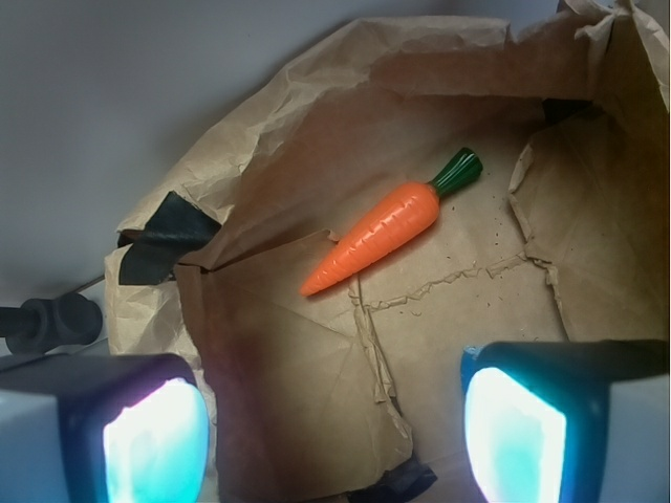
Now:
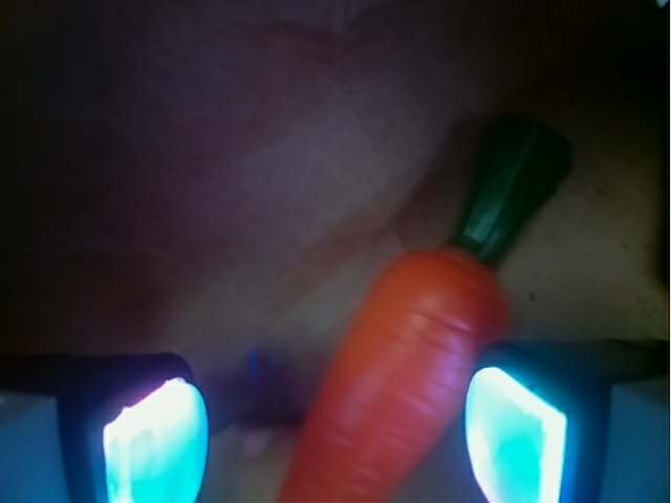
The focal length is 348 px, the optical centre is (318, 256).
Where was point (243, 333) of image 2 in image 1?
[330, 200]
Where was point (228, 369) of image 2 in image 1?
[318, 215]
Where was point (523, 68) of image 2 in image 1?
[472, 117]
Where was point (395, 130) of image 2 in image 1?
[416, 129]
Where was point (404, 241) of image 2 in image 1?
[409, 176]
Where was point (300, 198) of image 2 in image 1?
[372, 146]
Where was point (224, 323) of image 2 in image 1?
[324, 193]
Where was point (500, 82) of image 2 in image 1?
[461, 120]
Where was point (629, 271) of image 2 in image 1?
[495, 205]
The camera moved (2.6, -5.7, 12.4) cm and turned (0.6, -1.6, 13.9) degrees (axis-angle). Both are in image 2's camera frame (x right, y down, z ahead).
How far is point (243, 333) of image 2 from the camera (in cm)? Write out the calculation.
Match in image 1: (330, 200)
Lens distortion: small
Corrected for the turn = (330, 200) rotated by (-0.6, 1.6, -13.9) degrees = (326, 201)
Disparity in y = 201 - 333 = -132 px
Pixels from centre = 201 - 256 = -55 px
Depth = (focal length · move down - pixels from centre · move ahead) / disparity = (348 · (-5.7) - (-55) · 12.4) / (-132) = (-1983.6 - (-682)) / (-132) = -1301.6 / (-132) = 9.9 cm
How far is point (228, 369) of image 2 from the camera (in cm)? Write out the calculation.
Match in image 1: (318, 215)
Lens distortion: small
Corrected for the turn = (318, 215) rotated by (-0.6, 1.6, -13.9) degrees = (318, 219)
Disparity in y = 219 - 369 = -150 px
Pixels from centre = 219 - 256 = -37 px
Depth = (focal length · move down - pixels from centre · move ahead) / disparity = (348 · (-5.7) - (-37) · 12.4) / (-150) = (-1983.6 - (-458.8)) / (-150) = -1524.8 / (-150) = 10.2 cm
